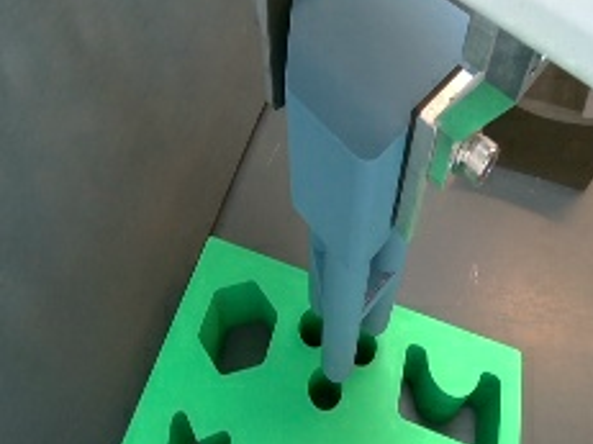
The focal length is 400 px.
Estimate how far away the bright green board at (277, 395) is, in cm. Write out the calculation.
Actual size ~ 23.9 cm
Endpoints: (145, 395), (519, 395)
Apparent size = 519 - 145 = 374 px
Depth = focal length * actual size / apparent size = 400 * 23.9 / 374 = 25.6 cm
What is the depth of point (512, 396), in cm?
25.5
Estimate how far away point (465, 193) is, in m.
0.387
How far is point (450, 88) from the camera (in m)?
0.133
